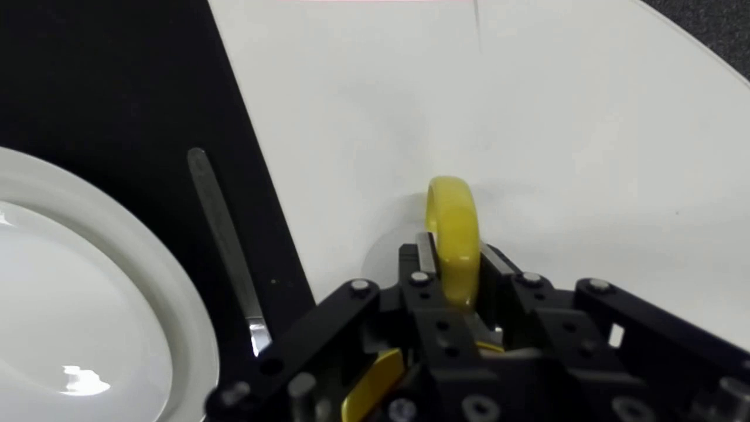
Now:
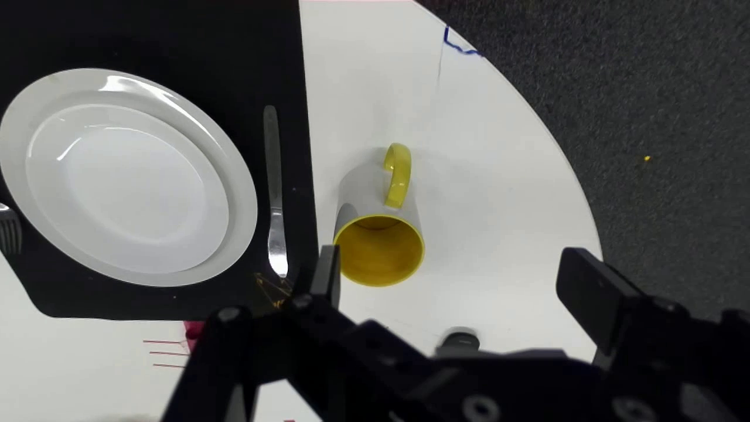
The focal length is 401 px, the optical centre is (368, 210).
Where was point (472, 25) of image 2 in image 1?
hidden
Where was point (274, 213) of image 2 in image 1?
[253, 327]
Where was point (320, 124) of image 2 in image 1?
[288, 163]
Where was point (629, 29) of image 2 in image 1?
out of view
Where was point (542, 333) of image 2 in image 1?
out of view
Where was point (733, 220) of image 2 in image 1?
out of view
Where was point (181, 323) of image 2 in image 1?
out of view
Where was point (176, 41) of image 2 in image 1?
[33, 78]
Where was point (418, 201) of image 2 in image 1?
hidden
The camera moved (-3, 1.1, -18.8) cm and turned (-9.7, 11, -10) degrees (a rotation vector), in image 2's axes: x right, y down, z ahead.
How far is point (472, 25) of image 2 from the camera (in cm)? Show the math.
In image 1: hidden, so can't triangulate
Depth by eye ≈ 103.0 cm
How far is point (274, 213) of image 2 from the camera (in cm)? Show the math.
In image 1: (253, 327)
Lens distortion: small
With the camera's turn undone = (253, 327) rotated by (9.7, -11, 10) degrees = (155, 233)
Shift in x = 155 - 274 = -119 px
Pixels from centre = 155 - 368 = -213 px
Depth = (focal length × move right - pixels from centre × move ahead) / shift = (401 × (-3) - (-213) × (-18.8)) / (-119) = (-1203 - 4004.4) / (-119) = -5207.4 / (-119) = 43.8 cm
